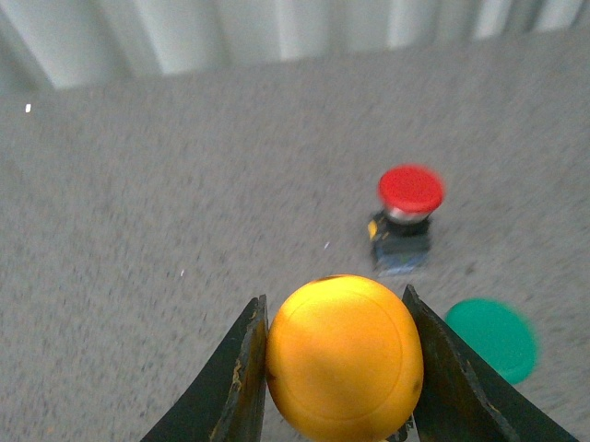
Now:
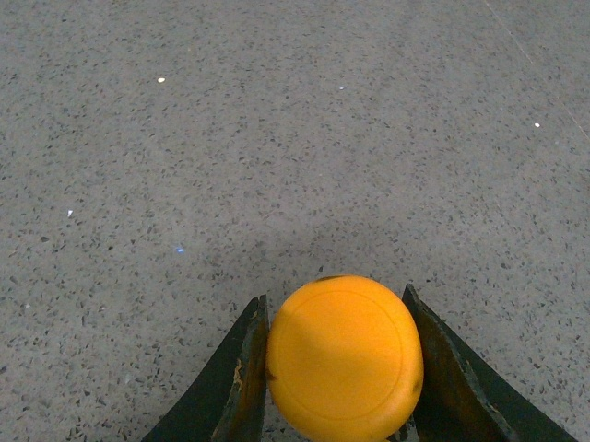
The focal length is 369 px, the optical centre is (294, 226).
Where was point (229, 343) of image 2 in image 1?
on the gripper
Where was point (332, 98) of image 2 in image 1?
out of view
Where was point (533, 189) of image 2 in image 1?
out of view
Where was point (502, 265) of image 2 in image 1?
out of view
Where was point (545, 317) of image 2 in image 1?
out of view
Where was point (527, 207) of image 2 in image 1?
out of view
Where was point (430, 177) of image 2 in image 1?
out of view
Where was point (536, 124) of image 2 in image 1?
out of view
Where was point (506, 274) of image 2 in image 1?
out of view
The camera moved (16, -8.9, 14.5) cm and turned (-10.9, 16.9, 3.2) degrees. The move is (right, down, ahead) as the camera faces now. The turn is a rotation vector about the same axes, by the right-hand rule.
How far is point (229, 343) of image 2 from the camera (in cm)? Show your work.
Same point in image 1: it moves with the camera, so can't triangulate
Estimated depth ≈ 7.8 cm
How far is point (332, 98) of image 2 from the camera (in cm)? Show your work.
Same point in image 1: out of view, so can't triangulate
Estimated depth ≈ 24.3 cm
